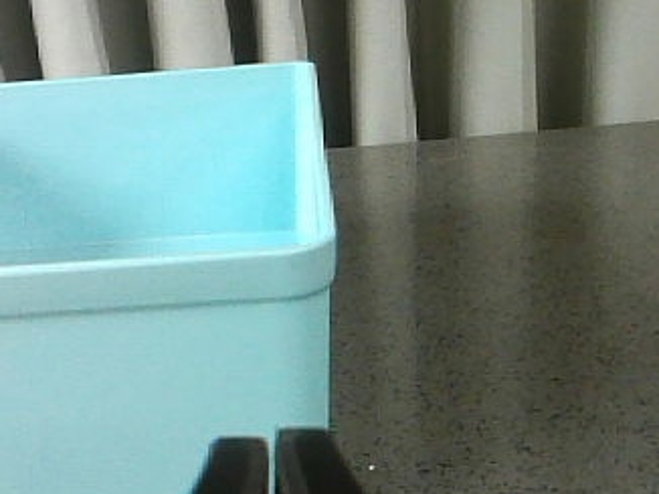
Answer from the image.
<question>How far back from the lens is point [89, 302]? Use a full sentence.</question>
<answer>Point [89, 302] sits 0.272 m from the camera.</answer>
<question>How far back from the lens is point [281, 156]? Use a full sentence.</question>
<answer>Point [281, 156] sits 0.579 m from the camera.</answer>
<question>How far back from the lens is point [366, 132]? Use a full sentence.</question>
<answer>Point [366, 132] sits 0.783 m from the camera.</answer>
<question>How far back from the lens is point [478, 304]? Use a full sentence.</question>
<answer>Point [478, 304] sits 0.482 m from the camera.</answer>
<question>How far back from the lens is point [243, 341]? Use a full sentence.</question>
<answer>Point [243, 341] sits 0.279 m from the camera.</answer>
